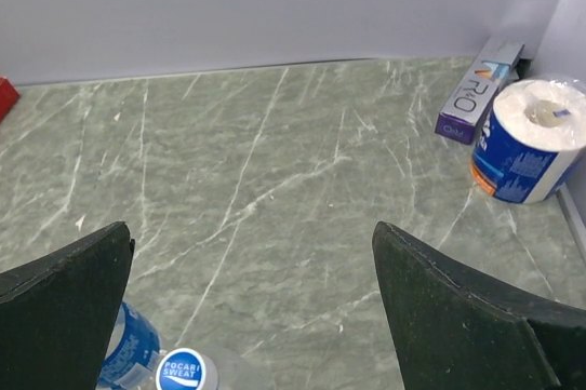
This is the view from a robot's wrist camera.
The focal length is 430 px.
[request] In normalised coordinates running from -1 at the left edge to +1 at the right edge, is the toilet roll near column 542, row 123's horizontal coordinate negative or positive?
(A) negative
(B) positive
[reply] B
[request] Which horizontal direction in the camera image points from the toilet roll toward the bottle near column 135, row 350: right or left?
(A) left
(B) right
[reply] A
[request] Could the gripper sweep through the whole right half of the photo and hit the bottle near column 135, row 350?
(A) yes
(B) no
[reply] B
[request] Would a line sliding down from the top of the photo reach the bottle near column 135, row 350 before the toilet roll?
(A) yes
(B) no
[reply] B
